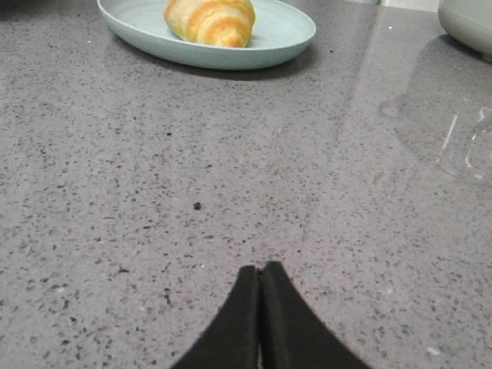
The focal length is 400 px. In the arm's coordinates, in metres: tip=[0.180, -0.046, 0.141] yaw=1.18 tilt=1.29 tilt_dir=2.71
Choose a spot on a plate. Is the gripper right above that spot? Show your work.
Plate: pixel (275, 36)
Spot straight below the gripper: (251, 364)
Error right in the image ≈ 0.024 m
Error up in the image ≈ 0.354 m
Image right, in the arm's axes = (cos(yaw), sin(yaw)) = (cos(1.18), sin(1.18)) = (0.381, 0.925)
Image up, in the arm's axes = (-sin(yaw), cos(yaw)) = (-0.925, 0.381)
Move = error right · image right + error up · image up = 0.024 · (0.381, 0.925) + 0.354 · (-0.925, 0.381) = (-0.318, 0.157) m
Goal = tip + move = (0.180, -0.046) + (-0.318, 0.157) = (-0.138, 0.111) m
Distance to move = √((-0.318)² + 0.157²) = 0.355 m
Lined up (within 0.02 m)? 0.355 ≥ 0.02, so no
